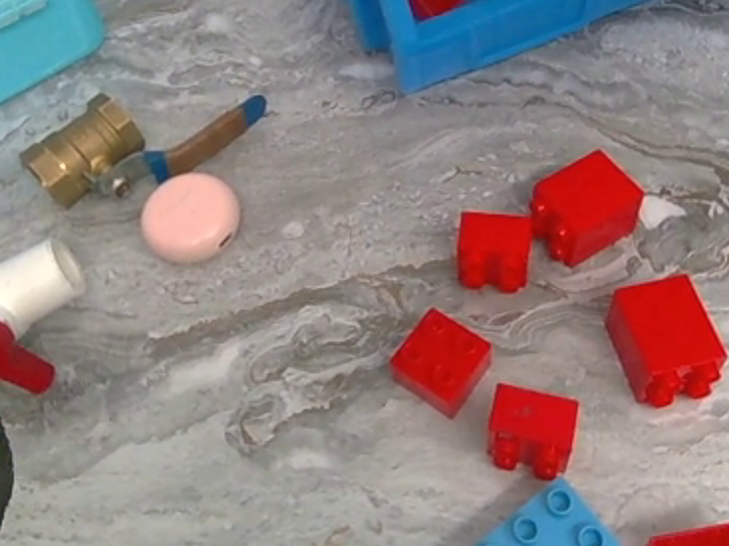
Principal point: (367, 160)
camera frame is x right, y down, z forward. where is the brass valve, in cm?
-14.5, -0.7, 40.7
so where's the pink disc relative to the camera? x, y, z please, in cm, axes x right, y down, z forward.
-8.7, 2.7, 38.6
